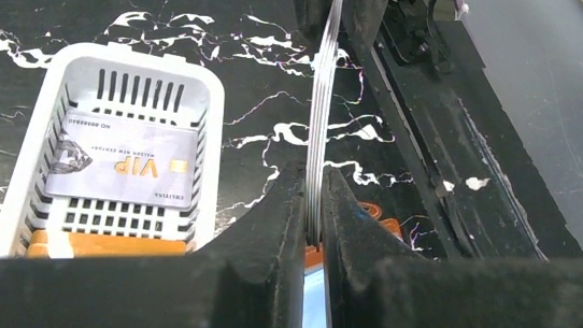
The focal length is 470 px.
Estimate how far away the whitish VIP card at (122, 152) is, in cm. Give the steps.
Actual size ≈ 5.6 cm
Edges: (118, 200), (126, 118)
Size in the image = √((126 - 118)² + (200 - 118)²) = 82 px
Depth = focal length × actual size / size in the image = 470 × 5.6 / 82 = 32.1 cm
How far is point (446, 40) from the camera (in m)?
0.503
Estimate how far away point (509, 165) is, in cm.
45.4
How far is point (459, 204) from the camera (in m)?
0.411
